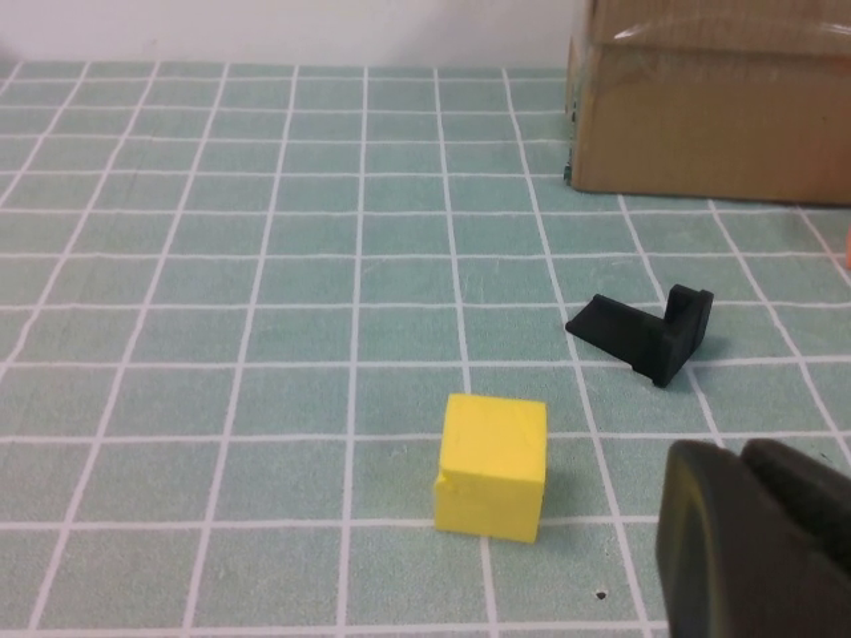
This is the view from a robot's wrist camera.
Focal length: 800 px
Question: gripper aperture needed for the yellow block at pixel x=491, y=465, in cm? Digits only.
Answer: 3

Question: Please tell me the depth of the yellow block at pixel x=491, y=465 as seen from the camera. I need it in cm. Digits only.
Answer: 26

